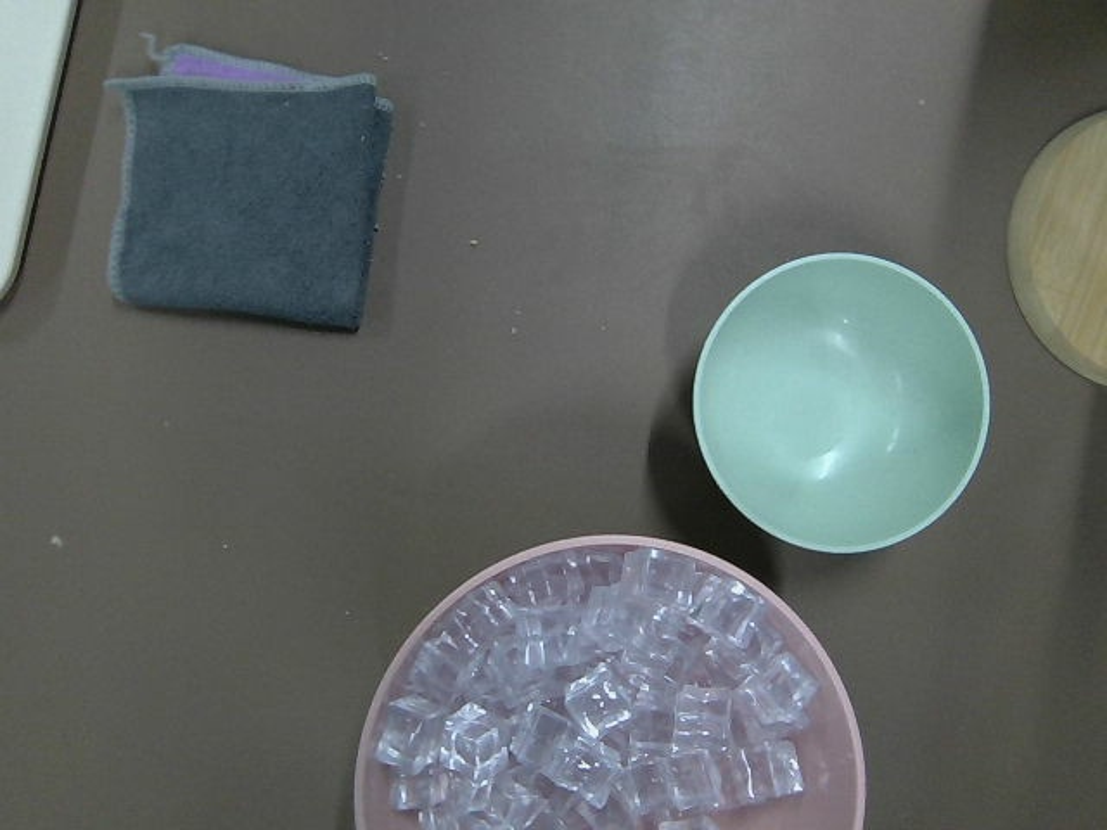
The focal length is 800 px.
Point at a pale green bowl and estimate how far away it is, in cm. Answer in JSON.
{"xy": [839, 398], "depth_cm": 40.5}
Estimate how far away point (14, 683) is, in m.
0.397
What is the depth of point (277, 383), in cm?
40.6
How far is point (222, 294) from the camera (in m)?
0.394
